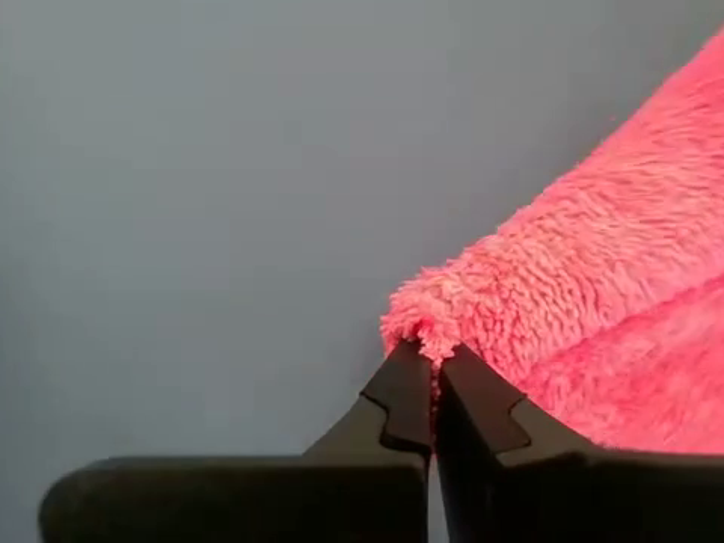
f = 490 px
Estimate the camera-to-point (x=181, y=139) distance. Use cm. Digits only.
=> 18.3
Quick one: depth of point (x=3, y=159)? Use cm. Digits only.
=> 18.7
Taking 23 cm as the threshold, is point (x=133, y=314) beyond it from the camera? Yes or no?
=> no
